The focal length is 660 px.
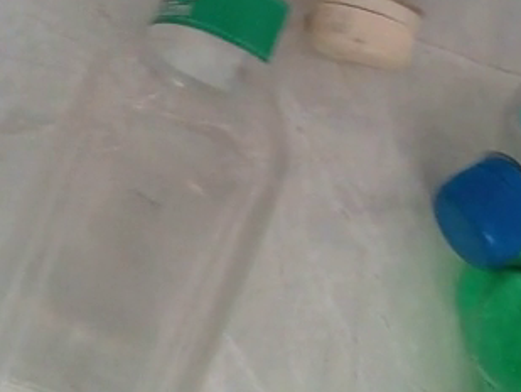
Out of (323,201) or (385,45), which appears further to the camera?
(323,201)

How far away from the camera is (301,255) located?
220 millimetres

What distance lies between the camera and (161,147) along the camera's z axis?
0.692 ft

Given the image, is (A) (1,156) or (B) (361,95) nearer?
(A) (1,156)

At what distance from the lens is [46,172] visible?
204 mm

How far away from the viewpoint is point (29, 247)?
20.4 centimetres

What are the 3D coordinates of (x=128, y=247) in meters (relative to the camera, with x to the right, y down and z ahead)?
(-0.041, 0.016, 0.209)

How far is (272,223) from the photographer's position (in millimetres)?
218

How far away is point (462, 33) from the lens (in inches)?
9.05

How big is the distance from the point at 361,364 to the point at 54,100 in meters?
0.131

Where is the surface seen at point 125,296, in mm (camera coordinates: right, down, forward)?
(-42, 31, 210)

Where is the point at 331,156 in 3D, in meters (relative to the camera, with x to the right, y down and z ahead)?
(0.024, -0.013, 0.221)

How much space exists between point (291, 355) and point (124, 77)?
104mm

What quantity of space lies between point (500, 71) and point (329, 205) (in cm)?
8.0

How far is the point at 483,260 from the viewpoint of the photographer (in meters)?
0.193

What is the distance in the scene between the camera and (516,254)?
190 mm

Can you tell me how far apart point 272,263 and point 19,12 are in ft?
0.362

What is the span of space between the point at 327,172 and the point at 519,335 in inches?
3.07

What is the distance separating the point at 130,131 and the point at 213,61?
0.139 feet

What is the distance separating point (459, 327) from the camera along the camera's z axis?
231 millimetres
